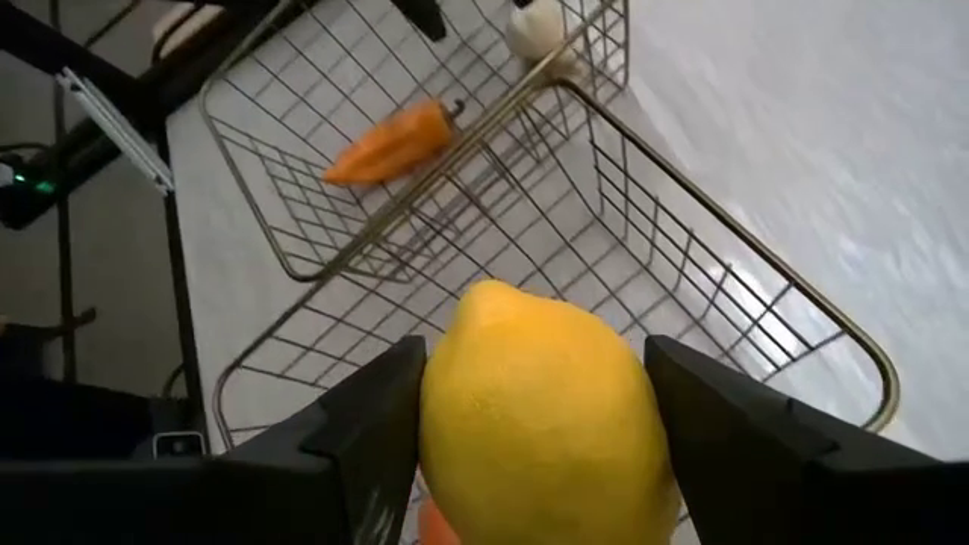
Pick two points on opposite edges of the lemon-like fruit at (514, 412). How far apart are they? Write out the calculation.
Physical size: about 4.4 cm
Opposite edges: (421, 412), (657, 412)
Size in the image = 657 - 421 = 236 px
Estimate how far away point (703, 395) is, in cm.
8.2
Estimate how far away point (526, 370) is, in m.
0.085
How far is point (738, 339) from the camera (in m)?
0.306
